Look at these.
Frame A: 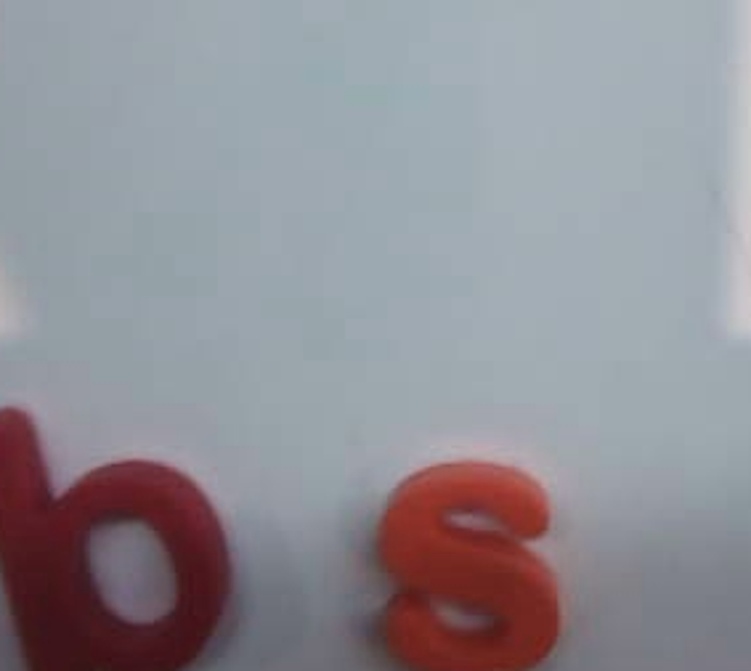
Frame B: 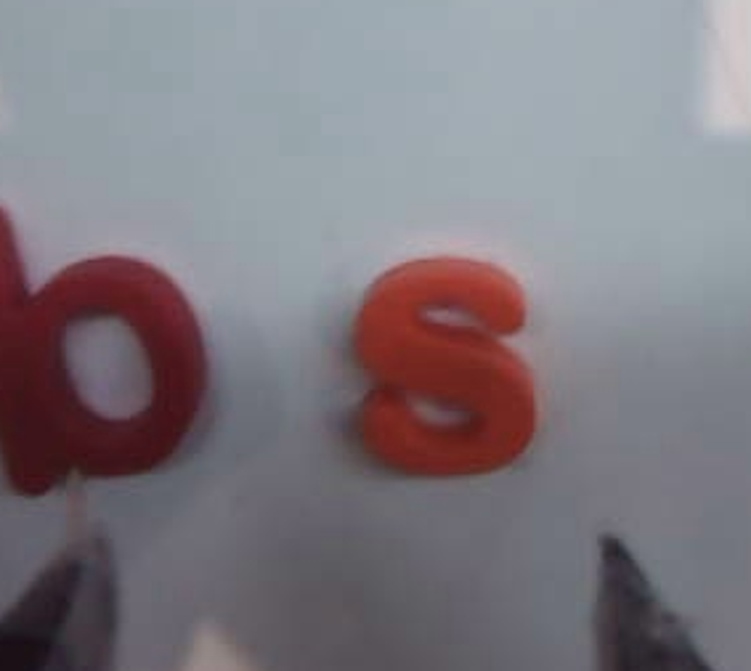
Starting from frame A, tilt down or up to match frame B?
Down.
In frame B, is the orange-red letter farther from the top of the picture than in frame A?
No.
